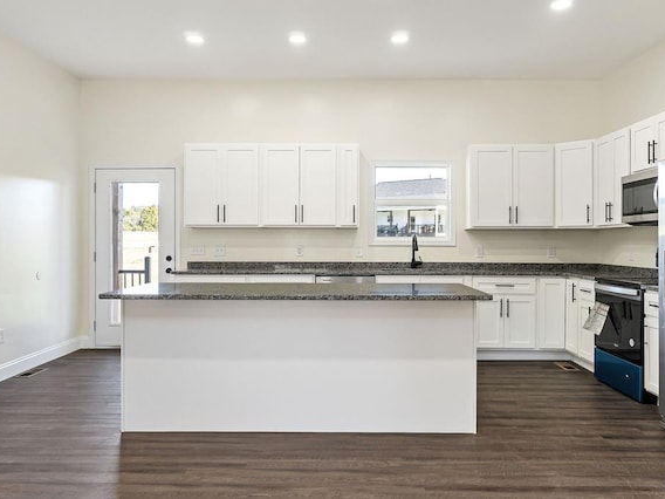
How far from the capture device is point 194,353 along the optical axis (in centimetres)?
291

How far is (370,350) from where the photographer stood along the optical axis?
2.89 m

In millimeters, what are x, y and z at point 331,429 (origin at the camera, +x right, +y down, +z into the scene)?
(-3, 1115, 2909)

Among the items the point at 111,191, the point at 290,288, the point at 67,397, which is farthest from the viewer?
the point at 111,191

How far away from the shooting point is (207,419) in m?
2.92

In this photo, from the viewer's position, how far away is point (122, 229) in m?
5.45

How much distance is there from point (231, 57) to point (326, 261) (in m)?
2.37

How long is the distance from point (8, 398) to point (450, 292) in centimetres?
344

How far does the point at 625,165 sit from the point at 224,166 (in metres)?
3.93

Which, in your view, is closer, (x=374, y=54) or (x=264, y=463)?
(x=264, y=463)

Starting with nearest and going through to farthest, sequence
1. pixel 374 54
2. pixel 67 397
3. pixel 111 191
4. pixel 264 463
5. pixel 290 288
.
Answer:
pixel 264 463
pixel 290 288
pixel 67 397
pixel 374 54
pixel 111 191

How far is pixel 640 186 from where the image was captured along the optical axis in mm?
3842

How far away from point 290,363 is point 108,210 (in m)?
3.64

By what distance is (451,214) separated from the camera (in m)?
5.35

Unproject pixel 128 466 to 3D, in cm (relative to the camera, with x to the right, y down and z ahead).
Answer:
(-108, 115, 251)

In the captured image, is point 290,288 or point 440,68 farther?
point 440,68

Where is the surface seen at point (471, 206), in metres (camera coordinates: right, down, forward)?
(1.51, -0.46, 5.07)

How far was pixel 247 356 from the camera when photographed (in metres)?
2.91

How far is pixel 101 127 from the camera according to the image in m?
5.46

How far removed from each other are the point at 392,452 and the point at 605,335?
2426 millimetres

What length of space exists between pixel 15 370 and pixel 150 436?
91.1 inches

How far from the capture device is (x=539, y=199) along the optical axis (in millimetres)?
4977

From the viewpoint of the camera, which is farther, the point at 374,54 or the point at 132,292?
the point at 374,54
